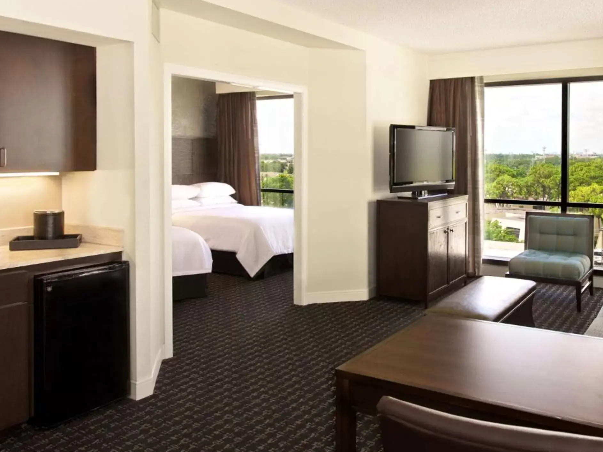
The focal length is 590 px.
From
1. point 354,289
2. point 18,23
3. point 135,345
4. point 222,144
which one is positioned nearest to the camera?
point 18,23

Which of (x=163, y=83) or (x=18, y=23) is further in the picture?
(x=163, y=83)

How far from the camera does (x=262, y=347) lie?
4233 mm

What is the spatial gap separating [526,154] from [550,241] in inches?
46.1

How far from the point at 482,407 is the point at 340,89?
4160 millimetres

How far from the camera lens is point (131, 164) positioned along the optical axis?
3355 millimetres

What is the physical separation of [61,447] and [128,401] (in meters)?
0.52

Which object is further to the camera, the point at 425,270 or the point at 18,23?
the point at 425,270

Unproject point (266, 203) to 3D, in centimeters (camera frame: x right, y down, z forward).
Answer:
(-51, -34, 887)

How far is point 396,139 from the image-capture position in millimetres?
5275

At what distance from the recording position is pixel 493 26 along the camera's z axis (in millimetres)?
4845

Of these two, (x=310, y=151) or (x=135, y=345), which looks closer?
(x=135, y=345)

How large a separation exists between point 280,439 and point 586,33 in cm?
442

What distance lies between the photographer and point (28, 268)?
3056mm

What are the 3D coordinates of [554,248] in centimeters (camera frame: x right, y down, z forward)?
(243, 22, 540)

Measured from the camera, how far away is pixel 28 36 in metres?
3.19

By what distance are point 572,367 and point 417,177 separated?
4.09m

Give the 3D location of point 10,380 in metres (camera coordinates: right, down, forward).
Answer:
(-1.38, 0.74, 3.01)

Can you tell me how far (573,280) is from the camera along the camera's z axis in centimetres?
471

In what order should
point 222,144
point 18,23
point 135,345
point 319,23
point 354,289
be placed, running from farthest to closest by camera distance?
point 222,144
point 354,289
point 319,23
point 135,345
point 18,23

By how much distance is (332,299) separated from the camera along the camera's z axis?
17.7 feet

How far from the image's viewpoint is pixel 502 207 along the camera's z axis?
6.35m

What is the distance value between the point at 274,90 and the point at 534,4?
220cm
